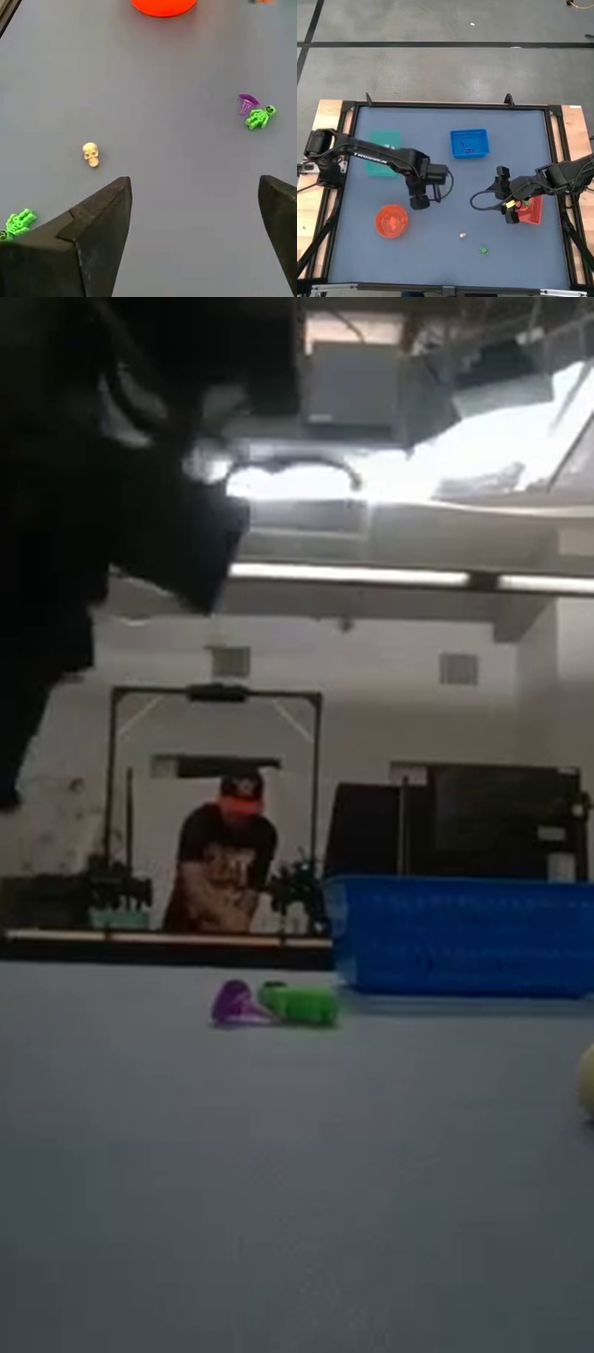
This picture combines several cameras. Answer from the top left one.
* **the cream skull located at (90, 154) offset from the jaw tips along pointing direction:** 14.3 cm
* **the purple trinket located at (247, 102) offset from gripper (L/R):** right: 7.3 cm
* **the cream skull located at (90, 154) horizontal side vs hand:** left
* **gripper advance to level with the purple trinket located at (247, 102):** 19.3 cm
